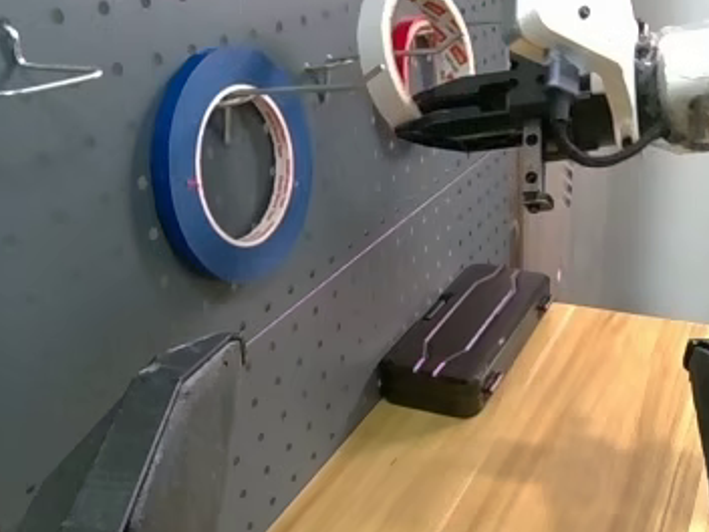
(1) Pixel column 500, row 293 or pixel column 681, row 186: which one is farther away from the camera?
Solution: pixel column 681, row 186
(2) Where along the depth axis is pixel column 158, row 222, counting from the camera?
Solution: approximately 14.9 inches
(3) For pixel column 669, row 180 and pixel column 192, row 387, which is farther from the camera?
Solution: pixel column 669, row 180
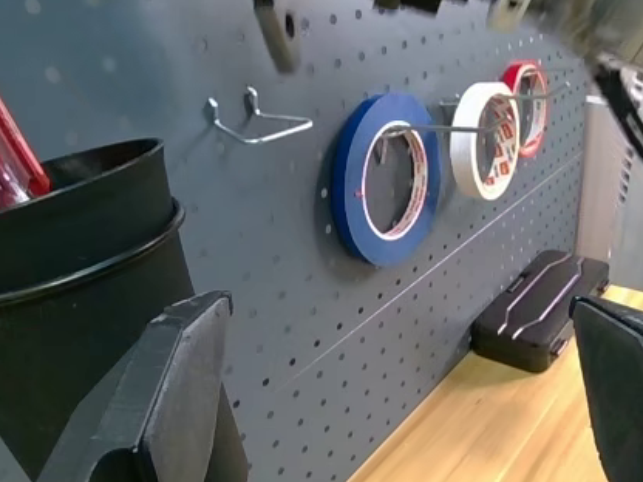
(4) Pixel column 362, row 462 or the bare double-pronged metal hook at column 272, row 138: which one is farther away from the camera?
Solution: pixel column 362, row 462
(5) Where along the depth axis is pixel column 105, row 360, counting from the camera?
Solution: approximately 6.4 inches
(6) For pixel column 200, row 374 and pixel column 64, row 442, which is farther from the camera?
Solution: pixel column 200, row 374
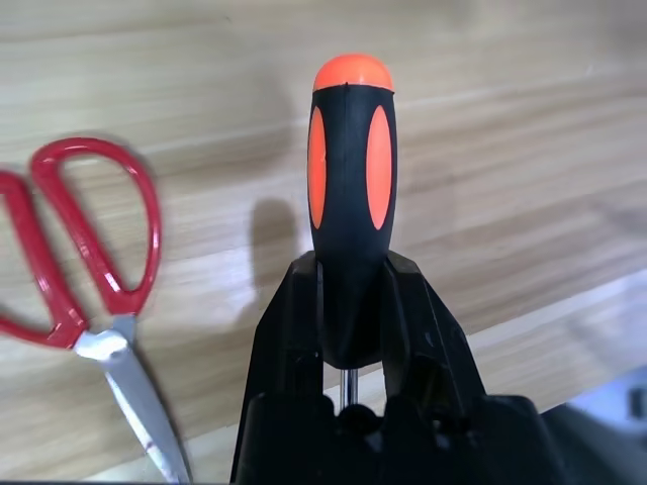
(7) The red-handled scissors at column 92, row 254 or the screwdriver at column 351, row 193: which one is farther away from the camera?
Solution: the red-handled scissors
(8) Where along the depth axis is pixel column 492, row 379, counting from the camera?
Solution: approximately 8.6 inches
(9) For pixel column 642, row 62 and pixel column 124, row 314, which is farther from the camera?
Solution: pixel column 642, row 62
